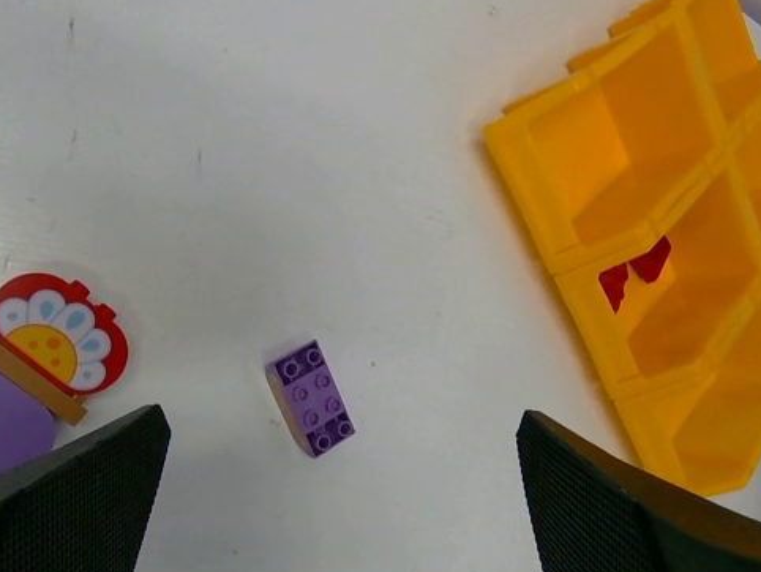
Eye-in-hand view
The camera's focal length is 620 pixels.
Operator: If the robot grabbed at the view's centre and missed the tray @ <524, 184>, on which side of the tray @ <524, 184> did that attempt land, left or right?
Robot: left
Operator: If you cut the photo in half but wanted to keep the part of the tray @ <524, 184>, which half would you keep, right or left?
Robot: right
